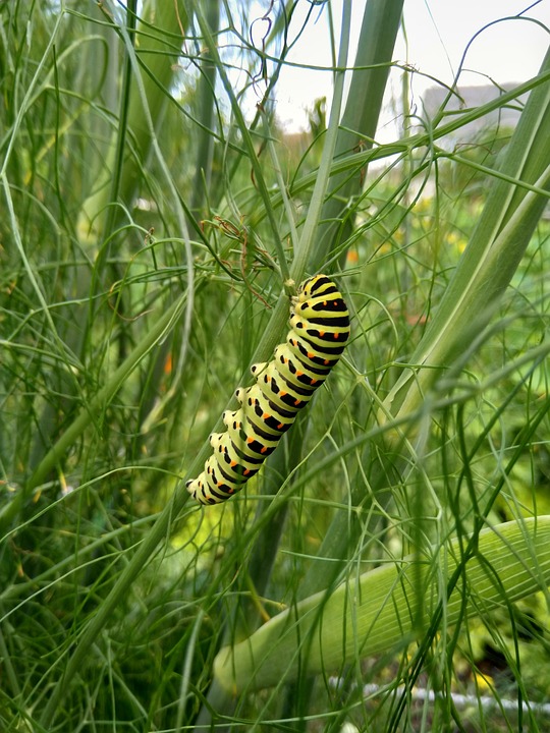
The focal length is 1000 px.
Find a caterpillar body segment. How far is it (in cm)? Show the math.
Position in the image: (276, 391)
Edge pixels: (205, 503), (337, 289)
Span in pixels = √((337 − 205)² + (503 − 289)²) = 251 px
Real span ≈ 3.9 cm
Distance from the camera = focal length × real span ÷ span in pixels = 1000 × 3.9 ÷ 251 = 15.5 cm
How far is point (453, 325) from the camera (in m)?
0.168
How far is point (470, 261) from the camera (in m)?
0.166
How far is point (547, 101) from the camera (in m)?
0.156
